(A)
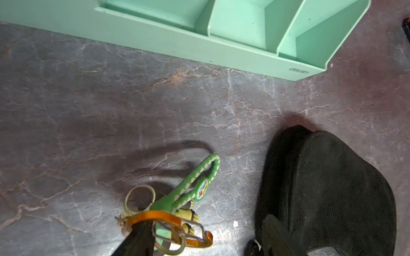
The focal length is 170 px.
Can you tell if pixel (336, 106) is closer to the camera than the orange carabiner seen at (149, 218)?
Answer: no
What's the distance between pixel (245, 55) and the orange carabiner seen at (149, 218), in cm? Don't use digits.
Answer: fifteen centimetres
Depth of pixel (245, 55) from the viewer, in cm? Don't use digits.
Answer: seventeen centimetres
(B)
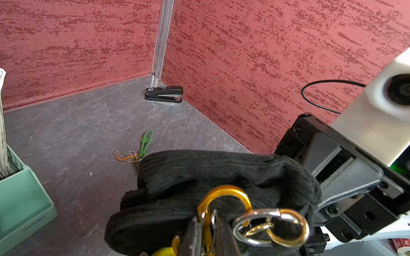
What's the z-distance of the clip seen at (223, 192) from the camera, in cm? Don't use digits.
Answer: nine centimetres
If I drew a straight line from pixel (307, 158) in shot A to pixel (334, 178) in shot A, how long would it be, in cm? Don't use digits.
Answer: six centimetres
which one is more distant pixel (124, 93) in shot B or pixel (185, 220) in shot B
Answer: pixel (124, 93) in shot B
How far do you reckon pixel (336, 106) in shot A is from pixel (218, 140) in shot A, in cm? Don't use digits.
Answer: twenty-three centimetres
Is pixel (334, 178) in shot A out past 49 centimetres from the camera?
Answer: no
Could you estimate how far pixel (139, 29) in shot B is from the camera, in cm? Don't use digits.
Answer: sixty-nine centimetres
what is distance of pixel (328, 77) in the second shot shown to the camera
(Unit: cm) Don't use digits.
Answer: fifty-one centimetres
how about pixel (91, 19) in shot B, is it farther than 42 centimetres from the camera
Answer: yes
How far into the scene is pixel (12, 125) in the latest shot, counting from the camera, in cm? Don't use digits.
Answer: forty-five centimetres
